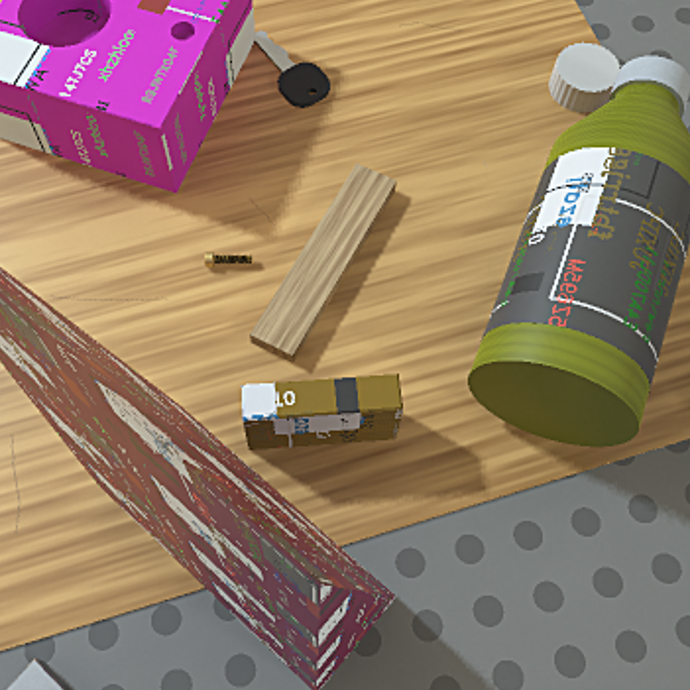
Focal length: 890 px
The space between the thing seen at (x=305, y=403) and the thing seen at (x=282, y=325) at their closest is 2.1 centimeters.
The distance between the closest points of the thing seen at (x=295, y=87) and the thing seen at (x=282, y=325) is 4.2 centimeters.
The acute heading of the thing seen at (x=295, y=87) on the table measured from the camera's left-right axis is 54°.
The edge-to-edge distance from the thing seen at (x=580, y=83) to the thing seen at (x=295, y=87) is 10.1 centimeters.
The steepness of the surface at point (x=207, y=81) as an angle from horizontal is 90°.
